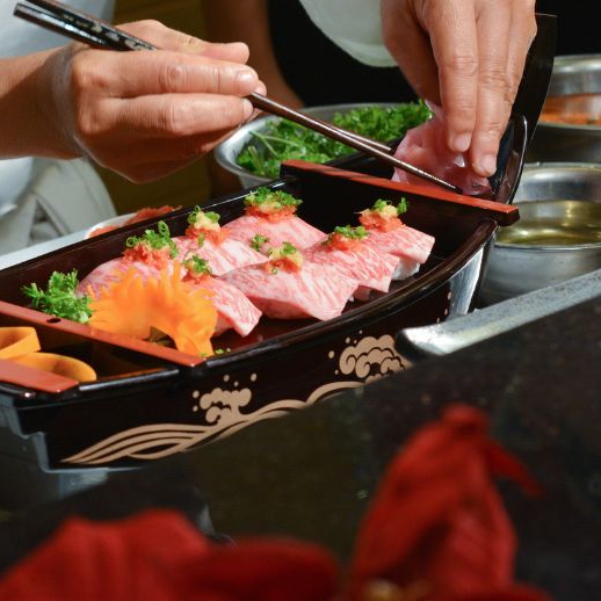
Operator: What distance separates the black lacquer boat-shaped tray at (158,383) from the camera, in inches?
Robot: 34 inches
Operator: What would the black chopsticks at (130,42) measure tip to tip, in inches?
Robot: 10 inches
